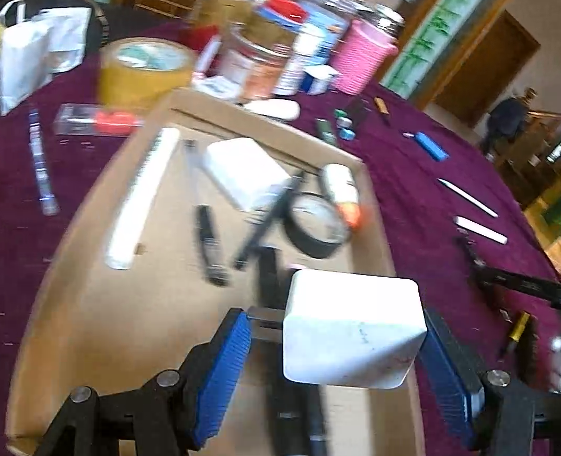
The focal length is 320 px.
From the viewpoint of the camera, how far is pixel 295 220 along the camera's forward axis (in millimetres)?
253

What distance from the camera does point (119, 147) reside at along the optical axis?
0.835 feet

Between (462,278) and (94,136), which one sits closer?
(94,136)

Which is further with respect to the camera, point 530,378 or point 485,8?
point 485,8

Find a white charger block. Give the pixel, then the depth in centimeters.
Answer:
(354, 332), 10.3 centimeters

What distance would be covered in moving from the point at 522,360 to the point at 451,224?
8.49 inches

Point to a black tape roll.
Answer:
(317, 225)

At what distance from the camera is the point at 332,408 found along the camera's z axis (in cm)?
17.9

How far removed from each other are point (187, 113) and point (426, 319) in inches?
11.07

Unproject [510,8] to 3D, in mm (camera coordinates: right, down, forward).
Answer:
(3182, -3295, 2953)

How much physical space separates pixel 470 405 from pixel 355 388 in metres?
0.148

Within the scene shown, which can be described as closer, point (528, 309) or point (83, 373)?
point (83, 373)

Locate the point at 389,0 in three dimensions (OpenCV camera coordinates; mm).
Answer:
(1298, -3028, 3285)

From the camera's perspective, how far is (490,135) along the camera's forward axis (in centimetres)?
277.6

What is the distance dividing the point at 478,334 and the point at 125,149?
0.366 metres

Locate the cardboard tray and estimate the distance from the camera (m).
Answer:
(74, 295), 0.158 m

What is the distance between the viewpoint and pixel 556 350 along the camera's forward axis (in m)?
0.229

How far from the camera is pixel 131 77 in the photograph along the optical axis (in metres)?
0.254

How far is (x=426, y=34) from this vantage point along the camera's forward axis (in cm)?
115.1

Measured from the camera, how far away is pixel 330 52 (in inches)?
19.67

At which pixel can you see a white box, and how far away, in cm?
[244,172], 25.1 cm

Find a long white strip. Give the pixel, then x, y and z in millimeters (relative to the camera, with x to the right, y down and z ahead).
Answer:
(142, 196), at (-100, -22, 216)
